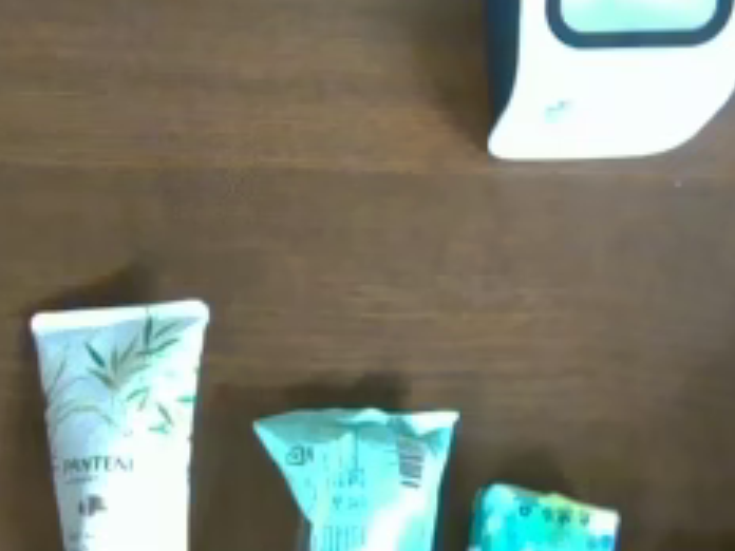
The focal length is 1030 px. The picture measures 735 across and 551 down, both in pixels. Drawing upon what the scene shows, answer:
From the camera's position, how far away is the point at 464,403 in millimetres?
458

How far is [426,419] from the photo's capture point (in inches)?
16.77

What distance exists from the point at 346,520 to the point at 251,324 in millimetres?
102

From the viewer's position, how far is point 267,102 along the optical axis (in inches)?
18.54

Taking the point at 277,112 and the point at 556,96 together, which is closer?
the point at 556,96

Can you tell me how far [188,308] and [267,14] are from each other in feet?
0.493

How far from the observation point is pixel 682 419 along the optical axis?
476mm

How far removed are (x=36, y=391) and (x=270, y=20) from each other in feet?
0.649

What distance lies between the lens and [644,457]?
469 millimetres

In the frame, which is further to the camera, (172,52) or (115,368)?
(172,52)

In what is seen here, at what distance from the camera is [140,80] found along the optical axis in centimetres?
46.1

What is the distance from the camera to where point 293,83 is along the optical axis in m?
0.475

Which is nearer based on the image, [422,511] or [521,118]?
[422,511]

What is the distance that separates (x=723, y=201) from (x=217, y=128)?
229 mm

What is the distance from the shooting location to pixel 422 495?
1.325 ft

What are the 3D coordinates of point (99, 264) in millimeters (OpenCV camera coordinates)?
(-116, -5, 438)

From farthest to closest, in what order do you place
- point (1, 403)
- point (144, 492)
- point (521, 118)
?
point (521, 118) > point (1, 403) > point (144, 492)

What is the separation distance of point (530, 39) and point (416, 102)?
69mm

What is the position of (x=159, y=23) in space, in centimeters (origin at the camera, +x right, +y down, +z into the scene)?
(-9.4, -11.3, 46.9)

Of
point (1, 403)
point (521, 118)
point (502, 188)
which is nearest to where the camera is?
point (1, 403)

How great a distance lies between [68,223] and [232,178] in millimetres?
75

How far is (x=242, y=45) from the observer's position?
47.5 cm

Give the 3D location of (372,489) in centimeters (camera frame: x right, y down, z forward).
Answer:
(0.1, 8.2, 39.5)
